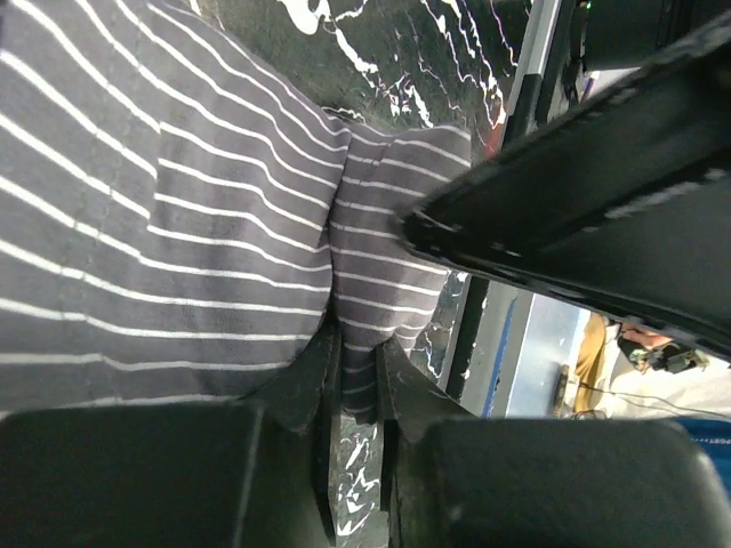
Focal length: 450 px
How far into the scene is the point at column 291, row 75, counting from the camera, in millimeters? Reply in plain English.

The depth of the point at column 291, row 75 is 130 mm.

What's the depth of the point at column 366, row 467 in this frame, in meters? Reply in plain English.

The camera sees the point at column 366, row 467 at a depth of 0.210 m.

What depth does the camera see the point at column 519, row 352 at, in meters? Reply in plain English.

From the lens, the point at column 519, row 352 is about 0.397 m away.

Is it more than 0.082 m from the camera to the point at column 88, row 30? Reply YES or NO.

NO

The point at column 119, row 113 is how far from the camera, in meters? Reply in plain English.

The z-distance from the camera to the point at column 119, row 113 is 0.067 m.

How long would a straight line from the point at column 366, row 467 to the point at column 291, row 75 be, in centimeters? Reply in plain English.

Straight-line distance, the point at column 366, row 467 to the point at column 291, row 75: 17.1 cm.

